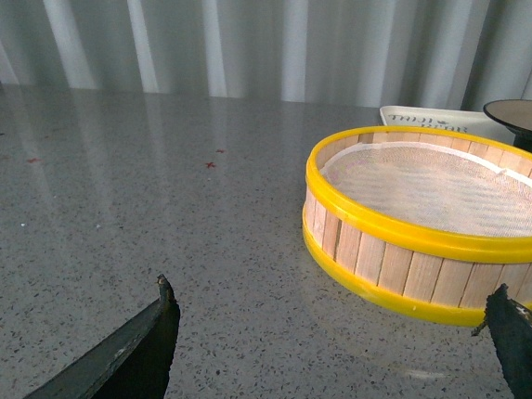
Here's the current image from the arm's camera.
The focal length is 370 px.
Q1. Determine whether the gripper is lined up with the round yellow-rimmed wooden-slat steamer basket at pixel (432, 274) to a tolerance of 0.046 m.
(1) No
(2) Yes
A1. (1) No

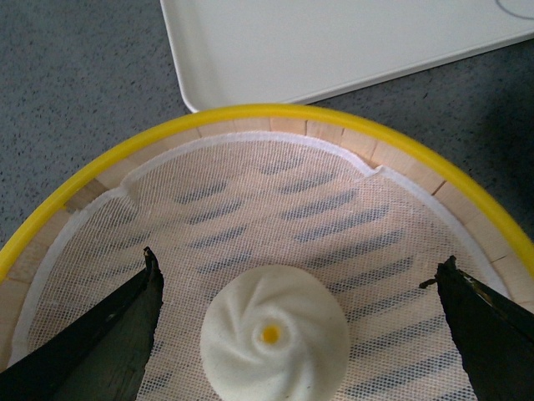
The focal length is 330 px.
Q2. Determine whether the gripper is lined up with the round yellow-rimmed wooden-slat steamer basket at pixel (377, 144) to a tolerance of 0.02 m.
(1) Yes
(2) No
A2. (2) No

